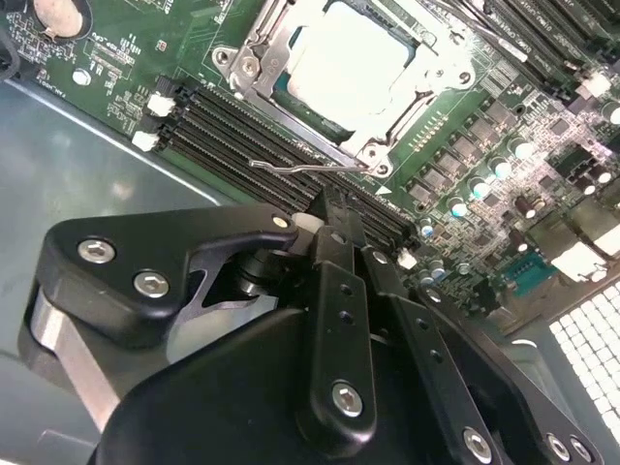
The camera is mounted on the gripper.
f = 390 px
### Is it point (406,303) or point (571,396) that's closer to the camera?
point (406,303)

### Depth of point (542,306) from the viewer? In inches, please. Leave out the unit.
8.3

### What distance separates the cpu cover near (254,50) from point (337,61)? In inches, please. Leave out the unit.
1.4

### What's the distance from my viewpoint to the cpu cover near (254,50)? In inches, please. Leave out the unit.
6.5

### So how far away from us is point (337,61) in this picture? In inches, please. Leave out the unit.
6.4

